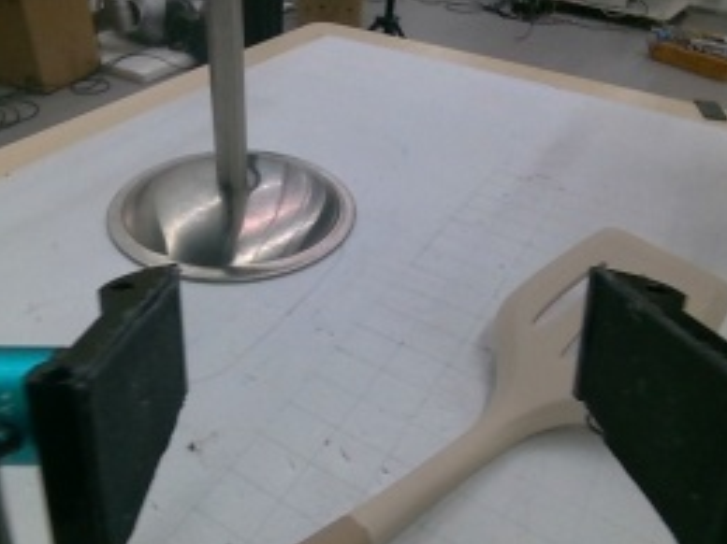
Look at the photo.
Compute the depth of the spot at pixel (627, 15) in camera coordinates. That's 309.4 centimeters.
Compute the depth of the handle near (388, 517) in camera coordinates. That's 21.4 centimeters.
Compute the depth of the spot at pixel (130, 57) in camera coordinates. That's 219.4 centimeters.
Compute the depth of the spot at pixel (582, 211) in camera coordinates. That's 40.0 centimeters.
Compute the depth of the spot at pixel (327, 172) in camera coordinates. That's 41.2 centimeters.
